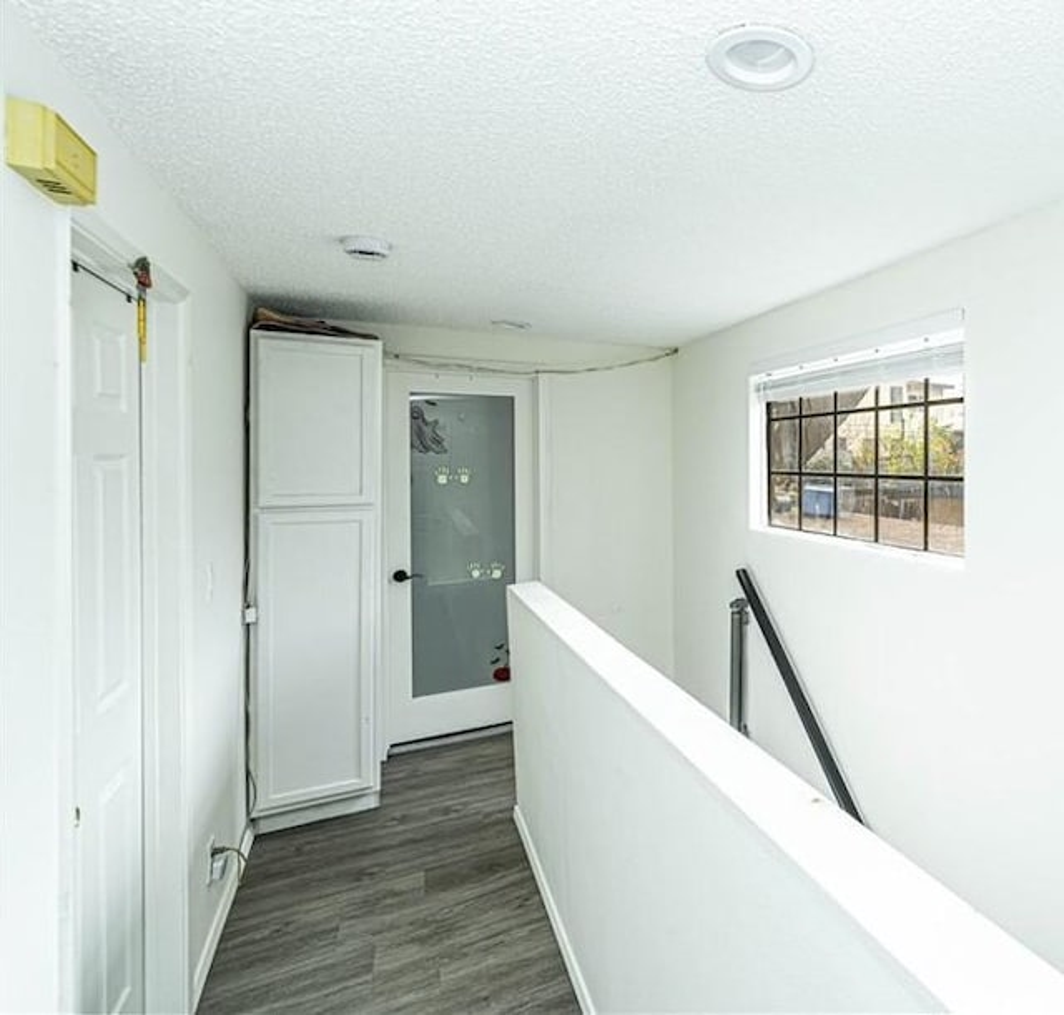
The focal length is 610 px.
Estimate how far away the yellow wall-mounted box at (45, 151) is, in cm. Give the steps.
Endpoints: (4, 117), (97, 190)
Real span ≈ 17.7 cm
Apparent span = √((97 − 4)² + (190 − 117)²) = 118 px
Depth = focal length × real span / apparent span = 610 × 17.7 / 118 = 91.5 cm
